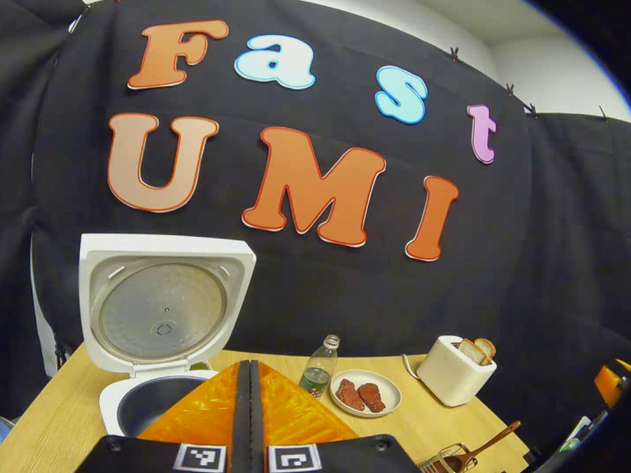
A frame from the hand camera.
Compute the depth of the spot at pixel x=398, y=111 in camera coordinates.
=> 76.7 cm
Camera-to-spot at pixel x=288, y=275 range?
=> 77.1 cm
What's the camera's distance to the spot at pixel x=261, y=261?
=> 74.5 cm
Is the camera more than 40 cm away from the spot at pixel x=476, y=158? Answer yes or no.
=> Yes
How far off is the spot at pixel x=423, y=264 from whoever took this picture?
=> 87.3 cm
In this picture, how far from the camera is the spot at pixel x=207, y=442?
=> 6.5 cm
